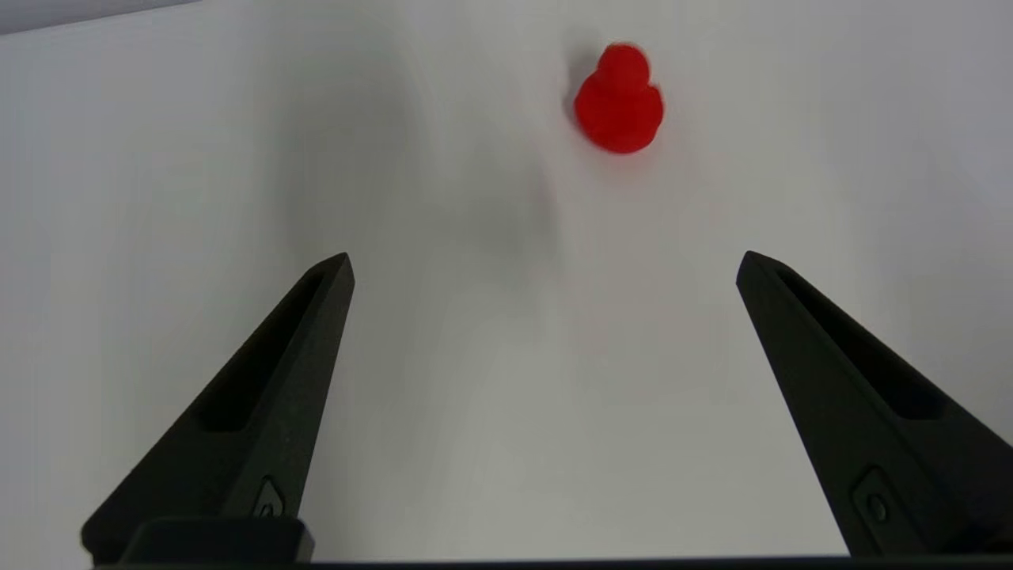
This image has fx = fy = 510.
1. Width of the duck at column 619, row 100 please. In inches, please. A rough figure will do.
2 in.
